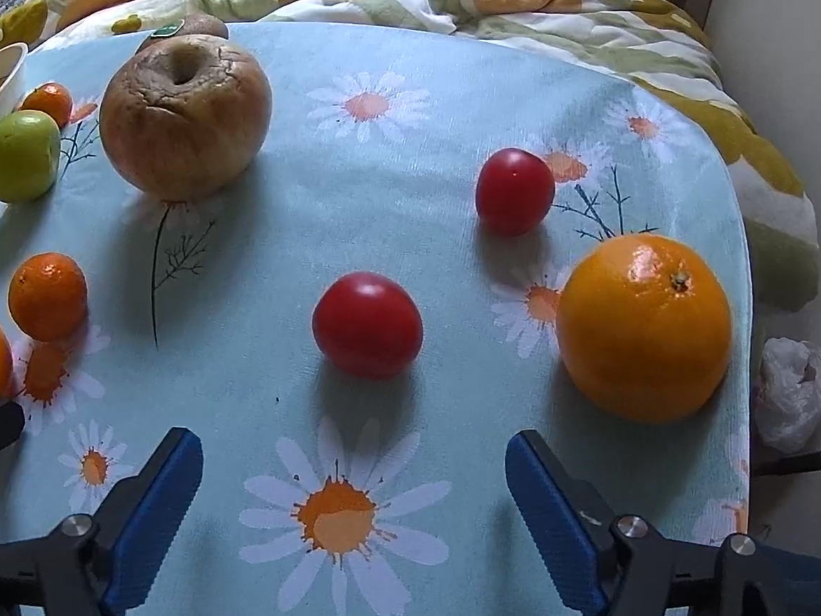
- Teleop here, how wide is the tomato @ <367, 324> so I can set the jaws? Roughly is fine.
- About 3 cm, judging by the image.
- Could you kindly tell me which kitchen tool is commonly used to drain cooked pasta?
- A colander
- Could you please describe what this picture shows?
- A gripper with two blue-padded fingers reaches over a table where various round fruits and small red tomatoes are spread out on a flowery cloth.
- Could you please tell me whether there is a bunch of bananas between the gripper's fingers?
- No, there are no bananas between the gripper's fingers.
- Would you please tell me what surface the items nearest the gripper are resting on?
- A light blue, daisy-patterned tablecloth
